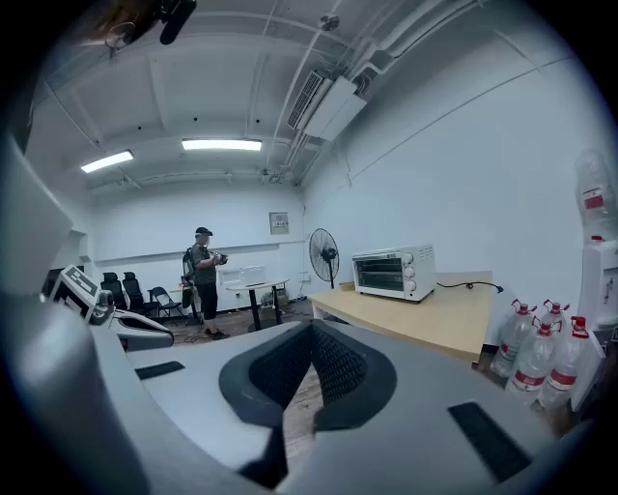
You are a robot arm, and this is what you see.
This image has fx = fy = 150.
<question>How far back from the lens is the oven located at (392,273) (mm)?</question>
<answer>About 699 mm from the camera.</answer>
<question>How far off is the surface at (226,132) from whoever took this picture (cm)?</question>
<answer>Close to 192.9 cm.</answer>
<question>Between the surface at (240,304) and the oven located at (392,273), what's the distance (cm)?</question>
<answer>approx 324.1 cm</answer>
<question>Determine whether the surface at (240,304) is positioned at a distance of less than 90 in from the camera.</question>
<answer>No</answer>
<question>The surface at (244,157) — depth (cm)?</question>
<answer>About 259.1 cm from the camera.</answer>
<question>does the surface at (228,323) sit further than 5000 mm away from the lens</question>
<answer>No</answer>
